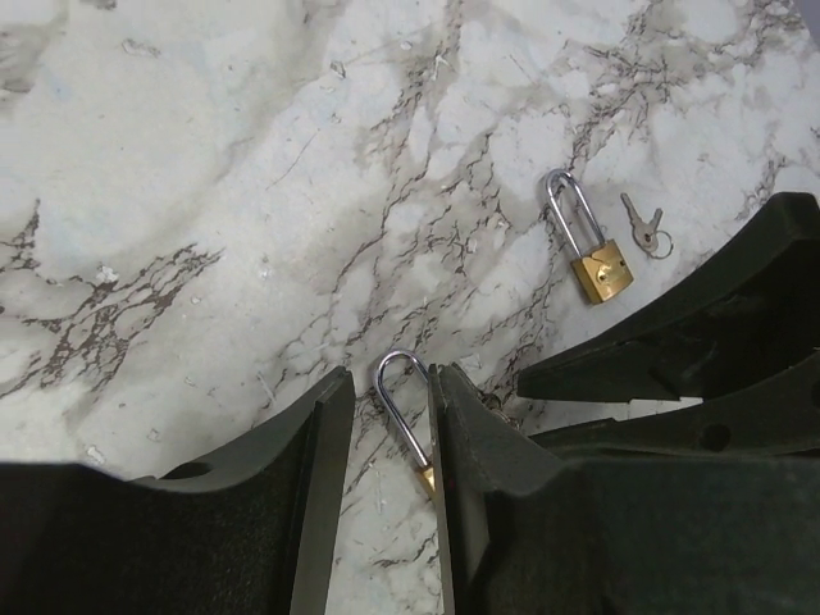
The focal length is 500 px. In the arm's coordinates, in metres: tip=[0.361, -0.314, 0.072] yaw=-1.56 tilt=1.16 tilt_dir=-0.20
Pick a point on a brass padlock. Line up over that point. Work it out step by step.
Brass padlock: pixel (602, 272)
Where the gripper would land: (333, 391)
Error right in the image ~ 0.139 m
Error up in the image ~ 0.066 m
Image right, in the arm's axes = (cos(yaw), sin(yaw)) = (cos(-1.56), sin(-1.56)) = (0.011, -1.000)
Image up, in the arm's axes = (-sin(yaw), cos(yaw)) = (1.000, 0.011)
Move = error right * image right + error up * image up = 0.139 * (0.011, -1.000) + 0.066 * (1.000, 0.011) = (0.068, -0.138) m
Goal = tip + move = (0.361, -0.314) + (0.068, -0.138) = (0.429, -0.452) m
Length of the move = sqrt(0.068**2 + (-0.138)**2) = 0.154 m
Lined up already (within 0.02 m)? 0.154 >= 0.02, so no
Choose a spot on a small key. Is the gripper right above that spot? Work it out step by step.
Small key: pixel (645, 231)
Where the gripper would land: (333, 391)
Error right in the image ~ 0.188 m
Error up in the image ~ 0.101 m
Image right, in the arm's axes = (cos(yaw), sin(yaw)) = (cos(-1.56), sin(-1.56)) = (0.011, -1.000)
Image up, in the arm's axes = (-sin(yaw), cos(yaw)) = (1.000, 0.011)
Move = error right * image right + error up * image up = 0.188 * (0.011, -1.000) + 0.101 * (1.000, 0.011) = (0.103, -0.187) m
Goal = tip + move = (0.361, -0.314) + (0.103, -0.187) = (0.464, -0.501) m
Length of the move = sqrt(0.103**2 + (-0.187)**2) = 0.213 m
Lined up (within 0.02 m)? 0.213 >= 0.02, so no
